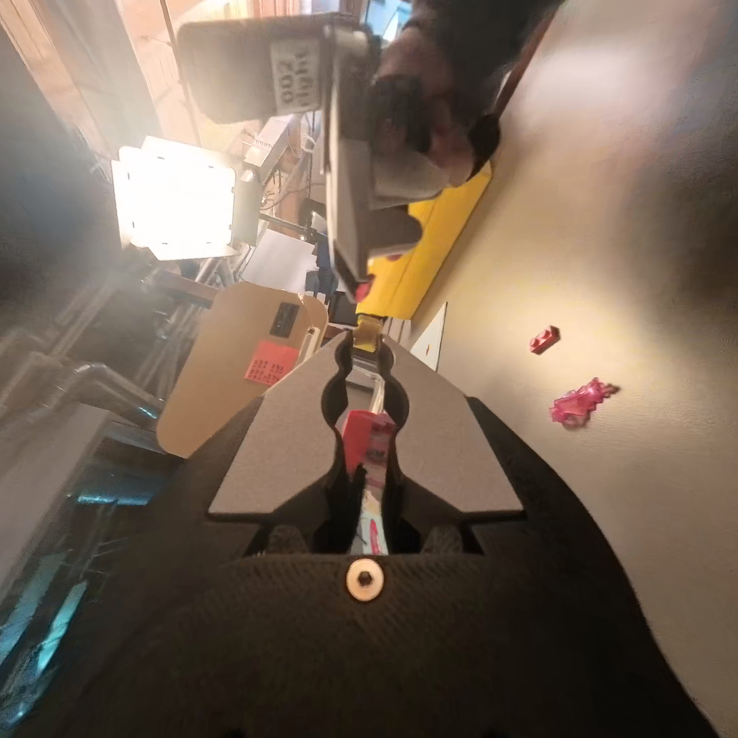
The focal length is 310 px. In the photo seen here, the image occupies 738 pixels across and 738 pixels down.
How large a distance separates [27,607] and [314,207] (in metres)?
4.509

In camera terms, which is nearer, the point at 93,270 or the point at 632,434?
the point at 632,434

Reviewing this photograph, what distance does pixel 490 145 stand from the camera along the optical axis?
0.665ft

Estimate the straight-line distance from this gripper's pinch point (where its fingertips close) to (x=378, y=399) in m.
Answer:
0.446

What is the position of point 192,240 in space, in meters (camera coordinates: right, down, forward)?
(-0.487, -0.357, 0.856)

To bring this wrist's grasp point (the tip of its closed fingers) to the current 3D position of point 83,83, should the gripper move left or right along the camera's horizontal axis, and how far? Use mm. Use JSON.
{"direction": "left", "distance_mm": 1773}

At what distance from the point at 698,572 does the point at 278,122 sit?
6199 millimetres

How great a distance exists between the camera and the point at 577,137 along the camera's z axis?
0.676ft

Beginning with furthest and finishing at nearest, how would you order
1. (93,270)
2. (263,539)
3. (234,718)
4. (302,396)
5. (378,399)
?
1. (93,270)
2. (378,399)
3. (302,396)
4. (263,539)
5. (234,718)

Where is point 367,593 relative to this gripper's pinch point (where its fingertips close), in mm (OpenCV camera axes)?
(0, 53, -100)

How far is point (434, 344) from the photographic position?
0.373m

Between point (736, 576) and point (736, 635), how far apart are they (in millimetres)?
12

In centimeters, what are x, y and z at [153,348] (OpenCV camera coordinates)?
(-235.1, -22.9, 338.5)

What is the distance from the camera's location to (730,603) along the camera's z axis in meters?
0.073

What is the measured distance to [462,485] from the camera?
6.9cm

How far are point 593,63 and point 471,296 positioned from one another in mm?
177

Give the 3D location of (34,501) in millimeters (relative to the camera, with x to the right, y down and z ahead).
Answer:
(-2386, 943, 2211)

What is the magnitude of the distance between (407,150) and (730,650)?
0.210m

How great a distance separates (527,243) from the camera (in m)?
0.226

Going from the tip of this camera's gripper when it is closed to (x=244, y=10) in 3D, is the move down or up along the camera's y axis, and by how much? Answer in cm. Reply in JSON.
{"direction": "up", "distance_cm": 450.6}

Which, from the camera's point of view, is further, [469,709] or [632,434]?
[632,434]

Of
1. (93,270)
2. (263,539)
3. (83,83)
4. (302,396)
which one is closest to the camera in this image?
(263,539)

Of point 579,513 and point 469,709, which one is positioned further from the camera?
point 579,513

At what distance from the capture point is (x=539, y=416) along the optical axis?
15.6 centimetres

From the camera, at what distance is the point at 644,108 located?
0.153 m

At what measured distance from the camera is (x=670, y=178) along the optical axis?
12.6cm

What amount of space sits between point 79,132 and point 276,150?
279.5 cm
